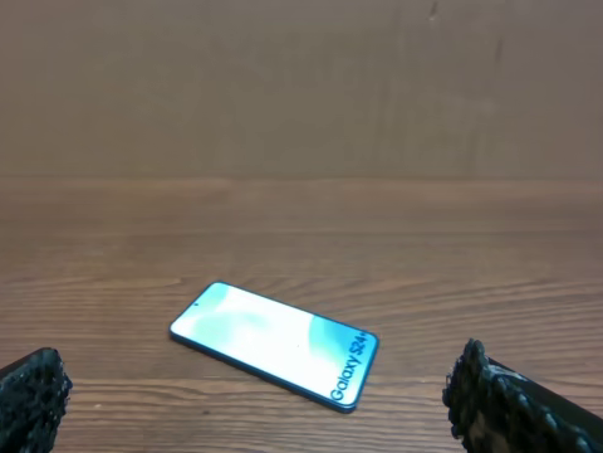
1. teleop check: sideways distance from claw to the phone? Use a full sentence.
The sideways correction needed to align the end effector with the phone is 3.1 centimeters to the right.
2. If we only count the gripper's forward direction, how far is the phone from the fingertips? Use a full sentence.
The fingertips would draw level with the phone after a forward move of 16.7 centimeters.
